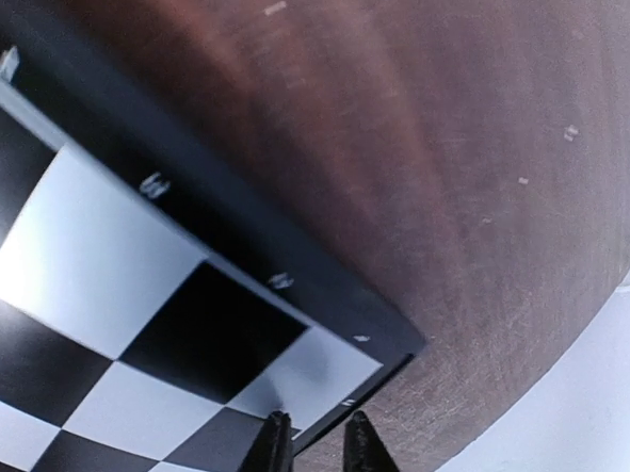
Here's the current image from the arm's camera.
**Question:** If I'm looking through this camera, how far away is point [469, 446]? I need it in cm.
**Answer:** 26.5

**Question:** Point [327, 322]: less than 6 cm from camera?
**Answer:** No.

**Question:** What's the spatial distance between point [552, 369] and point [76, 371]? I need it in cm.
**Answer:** 38.4

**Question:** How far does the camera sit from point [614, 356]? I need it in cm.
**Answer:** 26.1

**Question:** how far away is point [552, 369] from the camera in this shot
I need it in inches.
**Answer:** 11.5

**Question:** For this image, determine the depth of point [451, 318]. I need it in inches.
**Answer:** 5.4

